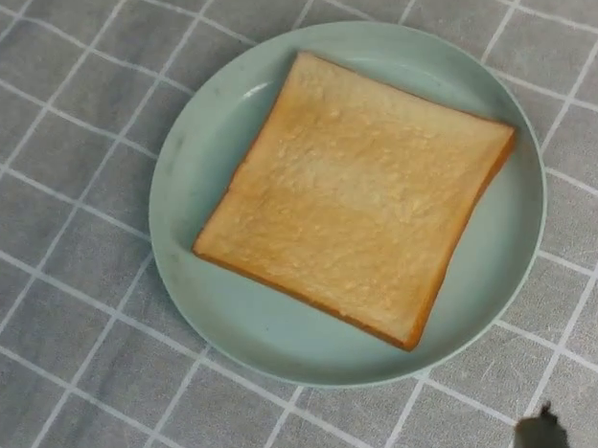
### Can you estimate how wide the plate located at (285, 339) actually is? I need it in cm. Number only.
18.8

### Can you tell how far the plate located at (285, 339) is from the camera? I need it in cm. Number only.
40.4

